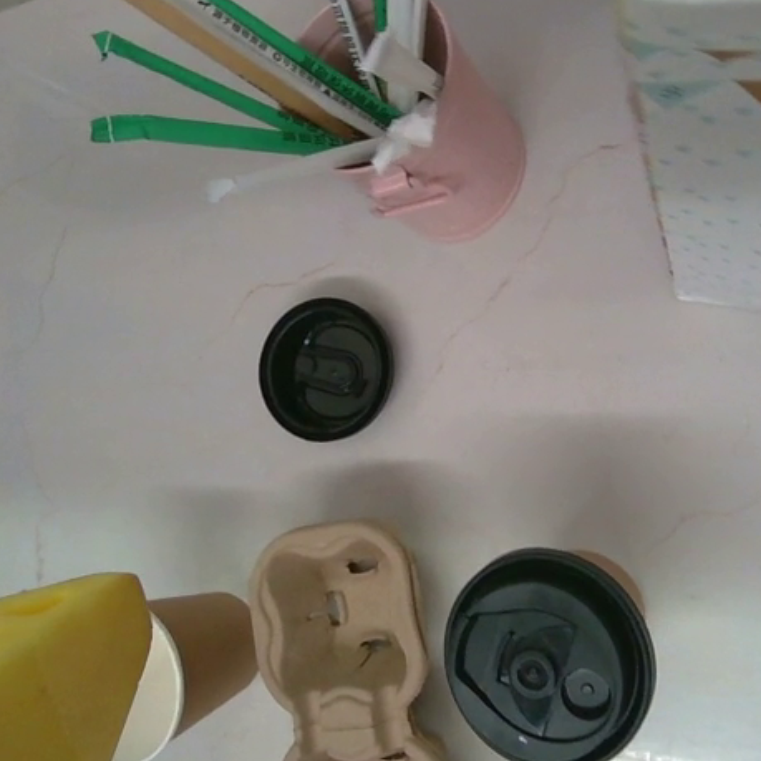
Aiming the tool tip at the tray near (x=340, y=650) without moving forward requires seventy-seven millimetres to the left and two hundred fifty-five millimetres down.
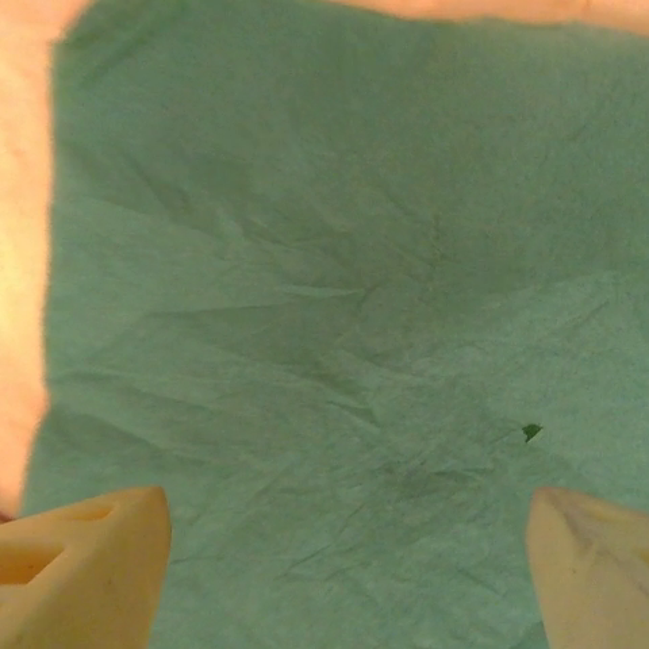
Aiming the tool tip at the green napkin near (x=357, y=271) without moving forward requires two millimetres to the right and twenty-two millimetres up.
